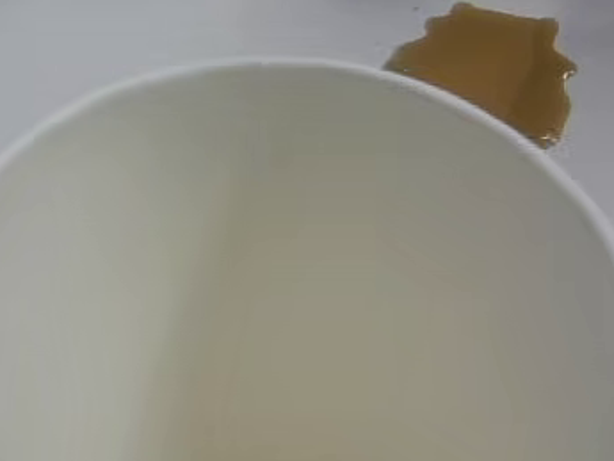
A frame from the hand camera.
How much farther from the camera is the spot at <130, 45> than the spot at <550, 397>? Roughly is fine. 7 inches.
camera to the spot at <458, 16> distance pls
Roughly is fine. 11 inches.
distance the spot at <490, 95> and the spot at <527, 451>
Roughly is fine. 7 inches.
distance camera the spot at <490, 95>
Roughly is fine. 11 inches.
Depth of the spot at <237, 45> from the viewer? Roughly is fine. 11 inches.
